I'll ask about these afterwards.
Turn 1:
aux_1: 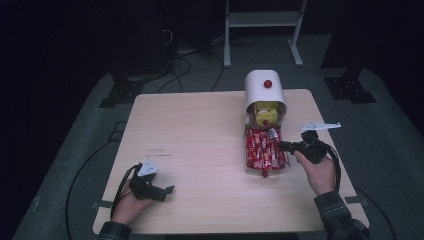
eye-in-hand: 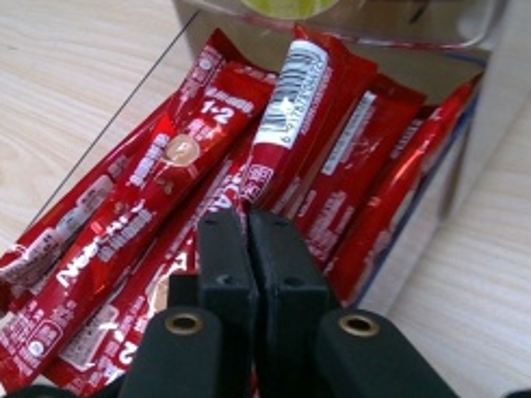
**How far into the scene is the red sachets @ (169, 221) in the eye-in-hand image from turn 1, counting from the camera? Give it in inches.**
approximately 6.7 inches

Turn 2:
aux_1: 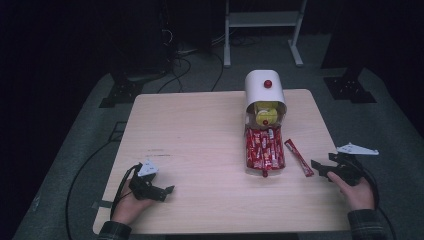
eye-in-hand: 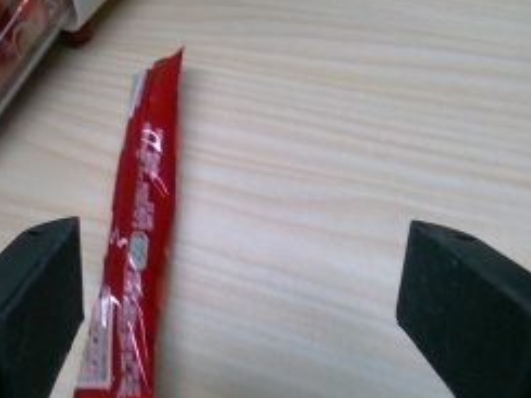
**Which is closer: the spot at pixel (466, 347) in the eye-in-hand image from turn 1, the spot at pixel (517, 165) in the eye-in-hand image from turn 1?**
the spot at pixel (466, 347) in the eye-in-hand image from turn 1

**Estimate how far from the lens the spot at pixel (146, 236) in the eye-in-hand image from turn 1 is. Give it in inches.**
approximately 6.3 inches

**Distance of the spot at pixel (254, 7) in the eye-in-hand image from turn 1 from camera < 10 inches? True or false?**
true

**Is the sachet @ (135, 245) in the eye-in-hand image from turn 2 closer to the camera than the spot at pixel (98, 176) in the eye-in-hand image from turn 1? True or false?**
true

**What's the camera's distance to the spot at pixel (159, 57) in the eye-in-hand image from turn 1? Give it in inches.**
approximately 13.1 inches

